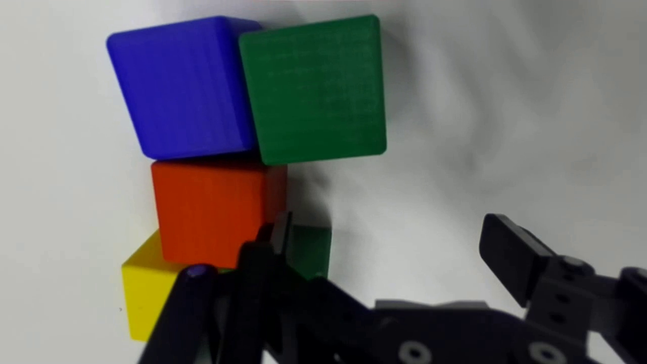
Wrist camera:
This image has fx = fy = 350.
Can you tell how far the red block seen at (213, 209) is from the camera (centimeters)?
Answer: 15.1 cm
Can you tell how far the green block seen at (311, 251) is from the camera (centimeters)?
Answer: 18.4 cm
Can you tell how far the yellow block seen at (146, 287) is from the camera (centimeters)?
Answer: 17.2 cm
Can you tell how far the blue block seen at (182, 88) is from the camera (centimeters)?
Answer: 13.2 cm
Can you tell how far pixel (589, 102) is from the camera (centimeters)?
Answer: 16.7 cm
